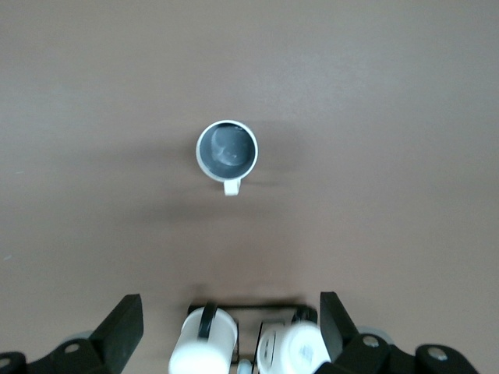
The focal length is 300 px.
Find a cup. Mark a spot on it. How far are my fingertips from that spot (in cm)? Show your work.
Where the fingertips would meet: at (231, 298), depth ≈ 16.4 cm
Cup: at (205, 346), depth ≈ 42.8 cm
Ahead = object depth - fingertip depth = 42.8 - 16.4 = 26.4 cm
Right of the fingertips ≈ -5.5 cm
Down from the fingertips ≈ 16.6 cm
Straight-line distance = √(ahead² + right² + down²) = √(26.4² + (-5.5)² + 16.6²) = 31.7 cm
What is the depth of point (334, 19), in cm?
44.4
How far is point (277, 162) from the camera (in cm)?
50.2
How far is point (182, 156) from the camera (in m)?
0.506
